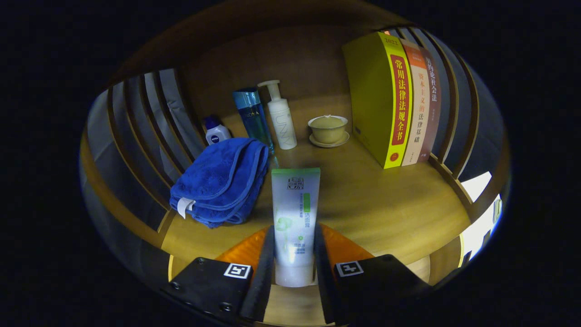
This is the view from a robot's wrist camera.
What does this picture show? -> A gripper's wide-angle view of a wooden shelf with a blue towel, some bottles, a small bowl-like cup, a tube and a few thick books.
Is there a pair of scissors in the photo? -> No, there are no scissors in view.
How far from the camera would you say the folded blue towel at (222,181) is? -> 21.0 cm
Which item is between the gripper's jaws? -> A white and green tube
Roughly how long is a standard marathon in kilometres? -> A standard marathon is about 42 kilometres long.
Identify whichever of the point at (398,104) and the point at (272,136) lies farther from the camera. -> the point at (272,136)
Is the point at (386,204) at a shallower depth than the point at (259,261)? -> no
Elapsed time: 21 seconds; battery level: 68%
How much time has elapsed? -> 21 seconds
